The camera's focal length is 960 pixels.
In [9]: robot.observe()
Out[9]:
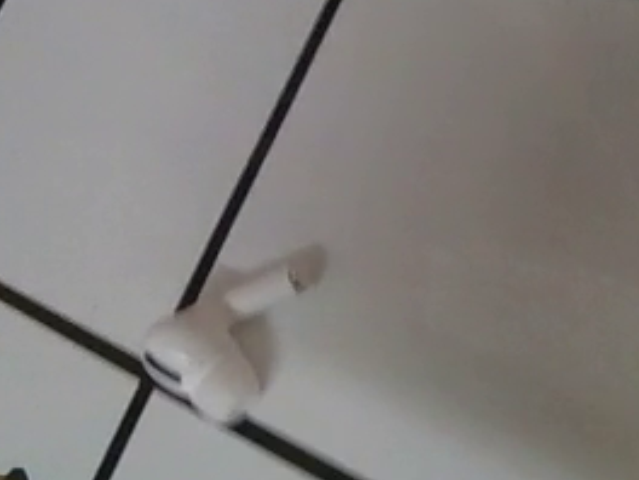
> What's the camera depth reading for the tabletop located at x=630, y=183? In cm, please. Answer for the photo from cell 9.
15.8 centimeters
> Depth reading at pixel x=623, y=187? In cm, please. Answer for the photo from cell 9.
15.8 centimeters
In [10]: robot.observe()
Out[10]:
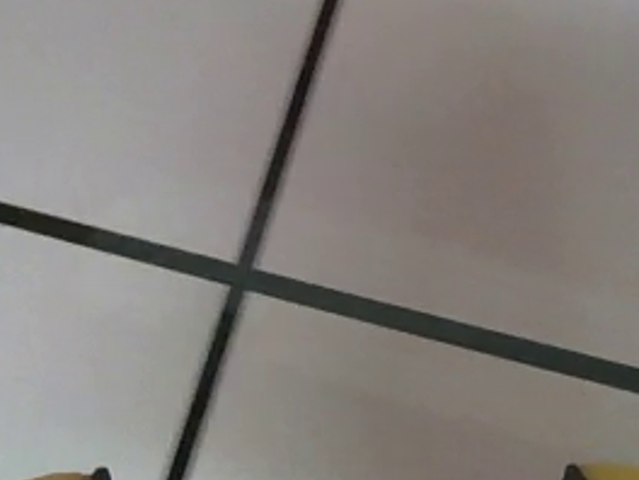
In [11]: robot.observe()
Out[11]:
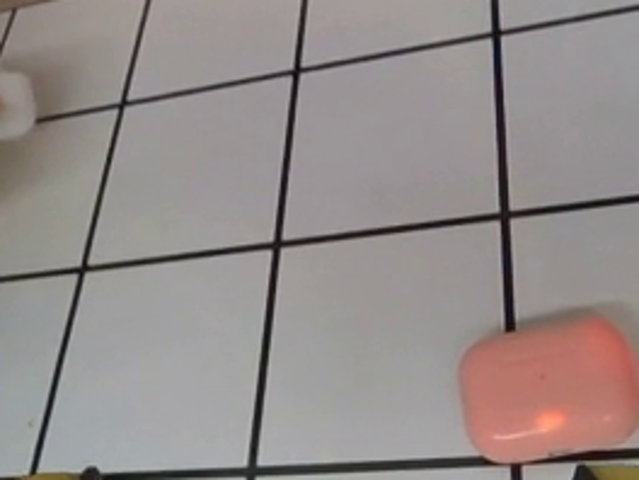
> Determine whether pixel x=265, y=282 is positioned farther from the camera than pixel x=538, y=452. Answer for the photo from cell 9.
yes
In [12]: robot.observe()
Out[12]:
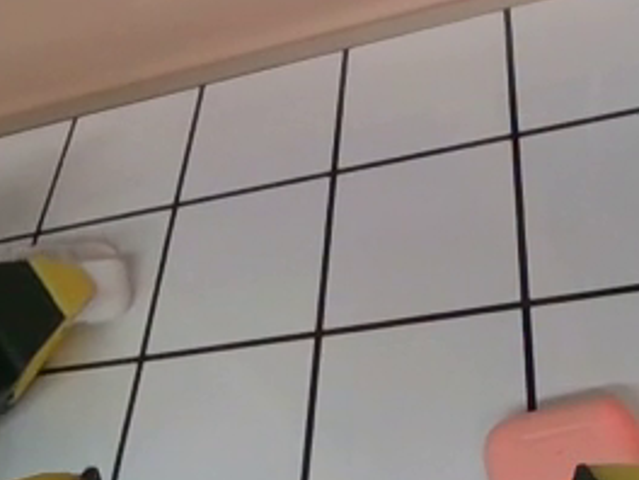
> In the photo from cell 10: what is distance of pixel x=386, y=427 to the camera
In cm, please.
15.7 centimeters
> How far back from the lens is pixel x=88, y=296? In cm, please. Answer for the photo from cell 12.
48.9 centimeters
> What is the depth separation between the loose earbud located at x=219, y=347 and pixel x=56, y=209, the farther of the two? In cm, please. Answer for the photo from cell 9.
4.0 centimeters
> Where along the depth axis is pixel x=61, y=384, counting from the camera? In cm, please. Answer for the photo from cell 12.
51.1 centimeters
